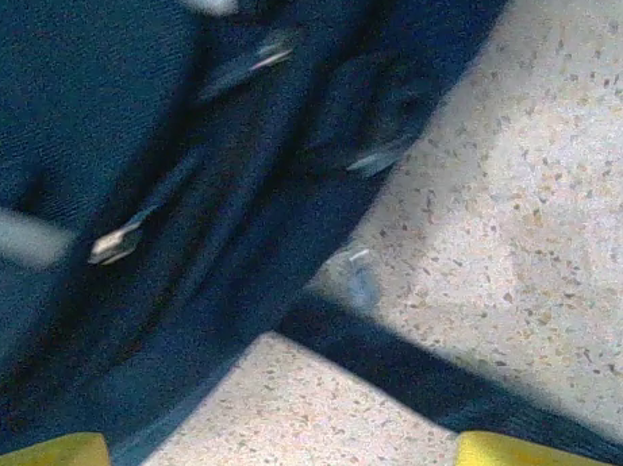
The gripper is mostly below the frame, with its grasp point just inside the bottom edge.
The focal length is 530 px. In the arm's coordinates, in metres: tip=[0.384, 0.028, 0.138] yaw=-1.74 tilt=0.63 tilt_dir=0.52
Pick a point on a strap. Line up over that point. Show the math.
Strap: pixel (433, 385)
Spot straight below the gripper: (415, 355)
Error right in the picture ≈ 0.006 m
Error up in the picture ≈ -0.011 m
Picture right, in the arm's axes = (cos(yaw), sin(yaw)) = (cos(-1.74), sin(-1.74)) = (-0.168, -0.986)
Picture up, in the arm's axes = (-sin(yaw), cos(yaw)) = (0.986, -0.168)
Move = error right × picture right + error up × picture up = 0.006 × (-0.168, -0.986) + (-0.011) × (0.986, -0.168) = (-0.012, -0.004) m
Target = tip + move = (0.384, 0.028) + (-0.012, -0.004) = (0.372, 0.024) m
Length of the move = √((-0.012)² + (-0.004)²) = 0.013 m
Already lined up (within 0.02 m)? 0.013 < 0.02, so yes
